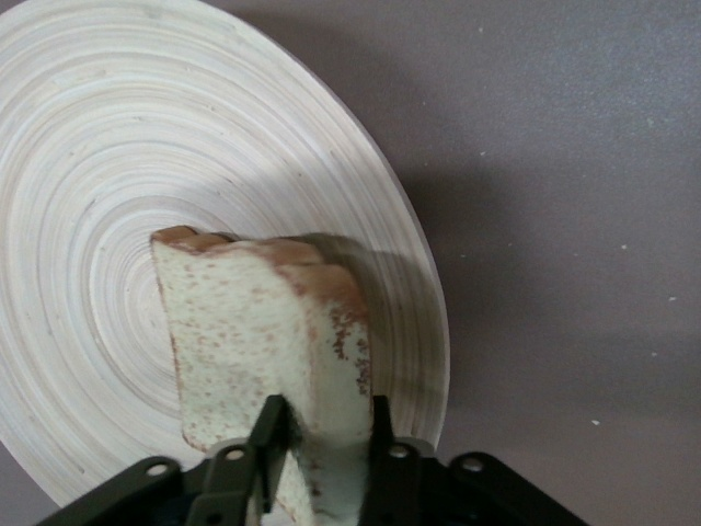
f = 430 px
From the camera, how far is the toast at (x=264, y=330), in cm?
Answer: about 15.2 cm
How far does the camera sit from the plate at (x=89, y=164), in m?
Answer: about 0.214 m
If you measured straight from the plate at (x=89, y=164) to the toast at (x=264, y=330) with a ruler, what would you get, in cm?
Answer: about 14.1 cm
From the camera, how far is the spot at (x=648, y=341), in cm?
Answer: about 17.3 cm
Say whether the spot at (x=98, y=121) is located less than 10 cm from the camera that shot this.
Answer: no
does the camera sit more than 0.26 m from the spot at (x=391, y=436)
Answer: no
